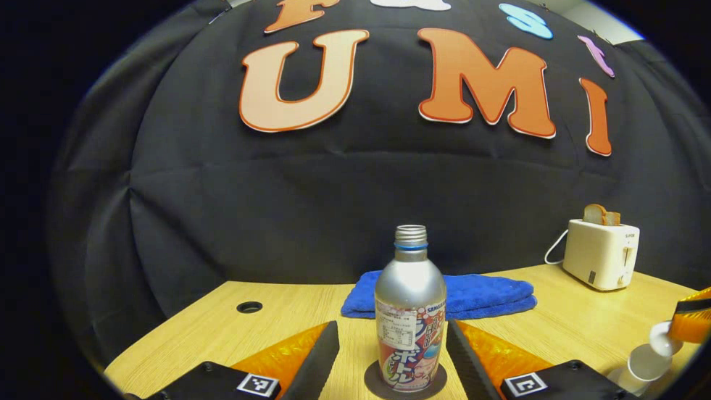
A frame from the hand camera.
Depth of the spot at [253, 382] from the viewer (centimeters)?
approximately 6.0 centimeters

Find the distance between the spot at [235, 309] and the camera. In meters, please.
approximately 0.311 meters

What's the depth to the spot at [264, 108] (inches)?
approximately 14.8 inches

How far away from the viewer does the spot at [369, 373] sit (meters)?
approximately 0.165 meters

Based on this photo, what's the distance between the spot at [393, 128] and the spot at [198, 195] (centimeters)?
approximately 39.2 centimeters

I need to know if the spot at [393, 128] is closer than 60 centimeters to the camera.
yes

